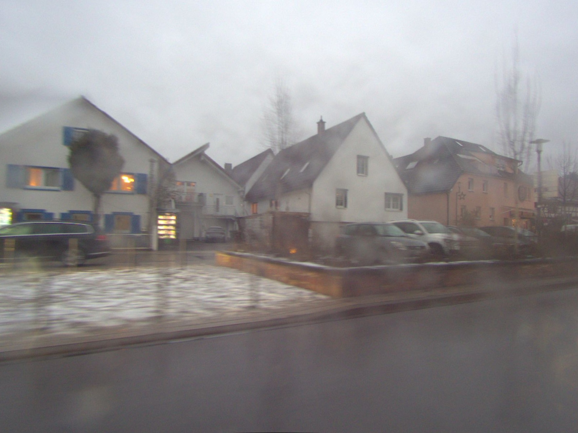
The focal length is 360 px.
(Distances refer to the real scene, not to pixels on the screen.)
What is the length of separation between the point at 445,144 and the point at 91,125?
117ft

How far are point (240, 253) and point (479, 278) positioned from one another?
6.21 m

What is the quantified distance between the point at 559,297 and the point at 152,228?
18.6 metres

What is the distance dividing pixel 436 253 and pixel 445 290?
173 cm

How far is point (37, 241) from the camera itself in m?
10.8

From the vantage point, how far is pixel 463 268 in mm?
8224

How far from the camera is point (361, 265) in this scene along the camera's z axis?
7.05 metres

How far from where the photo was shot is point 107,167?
17.7 metres

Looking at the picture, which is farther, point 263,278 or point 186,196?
point 186,196

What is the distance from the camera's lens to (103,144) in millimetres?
17693

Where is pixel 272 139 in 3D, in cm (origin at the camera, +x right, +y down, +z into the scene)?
(-56, -244, 1177)

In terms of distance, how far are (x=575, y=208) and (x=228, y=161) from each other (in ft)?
162

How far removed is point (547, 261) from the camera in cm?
1011

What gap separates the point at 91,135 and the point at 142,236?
5.58 metres

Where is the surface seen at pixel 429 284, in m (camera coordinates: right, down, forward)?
(2.94, 1.37, 7.56)

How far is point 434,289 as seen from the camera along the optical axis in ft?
24.1

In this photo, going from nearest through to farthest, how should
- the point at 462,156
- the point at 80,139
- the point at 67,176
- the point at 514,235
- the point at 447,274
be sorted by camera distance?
the point at 447,274, the point at 514,235, the point at 80,139, the point at 67,176, the point at 462,156

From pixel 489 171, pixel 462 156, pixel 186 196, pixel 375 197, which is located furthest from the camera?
pixel 462 156

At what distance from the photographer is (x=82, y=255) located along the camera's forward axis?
37.0 feet

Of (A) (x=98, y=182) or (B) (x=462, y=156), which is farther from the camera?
(B) (x=462, y=156)

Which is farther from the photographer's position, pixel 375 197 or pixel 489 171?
pixel 489 171

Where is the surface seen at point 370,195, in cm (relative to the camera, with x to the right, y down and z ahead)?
(601, -150, 2638)

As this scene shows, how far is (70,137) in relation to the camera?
1890 centimetres
